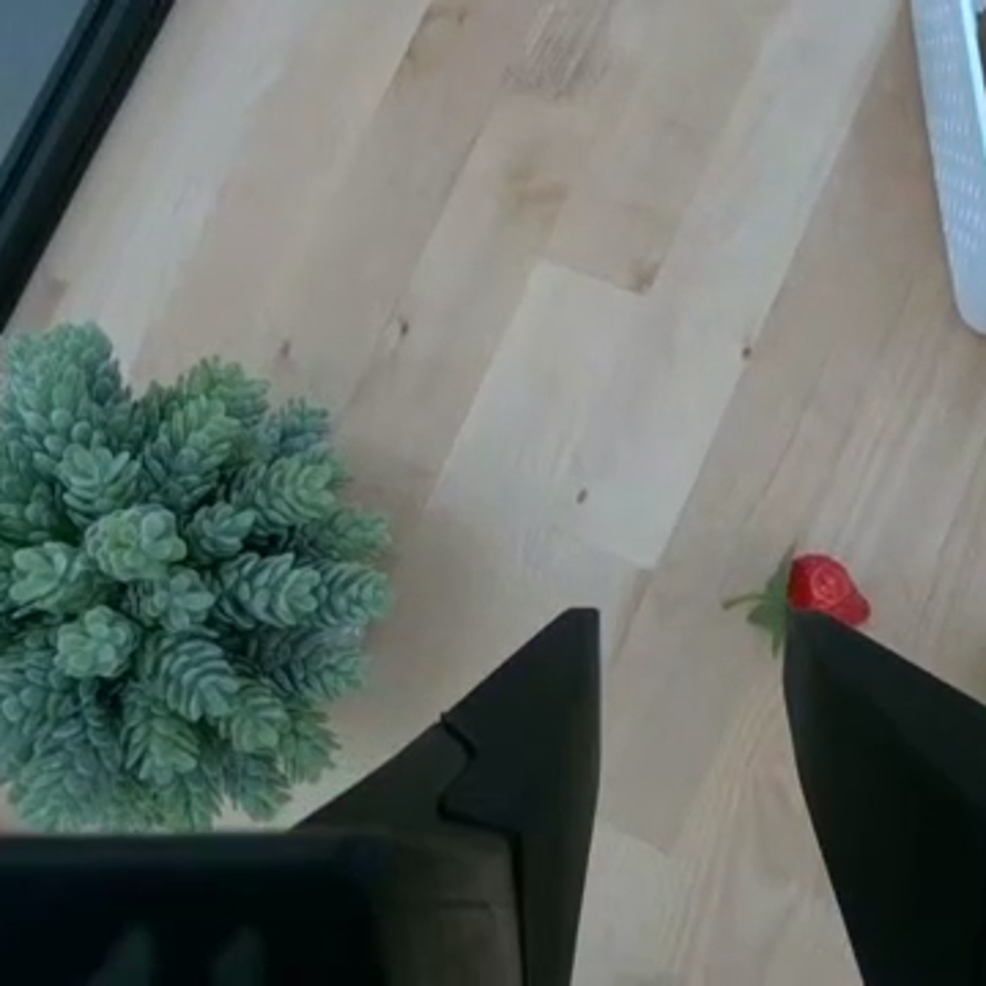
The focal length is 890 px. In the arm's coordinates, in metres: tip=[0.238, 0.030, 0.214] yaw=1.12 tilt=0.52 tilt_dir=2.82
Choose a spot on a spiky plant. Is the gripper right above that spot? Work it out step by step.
Spiky plant: pixel (127, 543)
Where the gripper would land: (694, 655)
Error right in the image ≈ -0.140 m
Error up in the image ≈ 0.028 m
Image right, in the arm's axes = (cos(yaw), sin(yaw)) = (cos(1.12), sin(1.12)) = (0.436, 0.900)
Image up, in the arm's axes = (-sin(yaw), cos(yaw)) = (-0.900, 0.436)
Move = error right × image right + error up × image up = -0.140 × (0.436, 0.900) + 0.028 × (-0.900, 0.436) = (-0.086, -0.114) m
New position = tip + move = (0.238, 0.030) + (-0.086, -0.114) = (0.152, -0.084) m
Length of the move = √((-0.086)² + (-0.114)²) = 0.143 m
Lined up (within 0.02 m)? 0.143 ≥ 0.02, so no
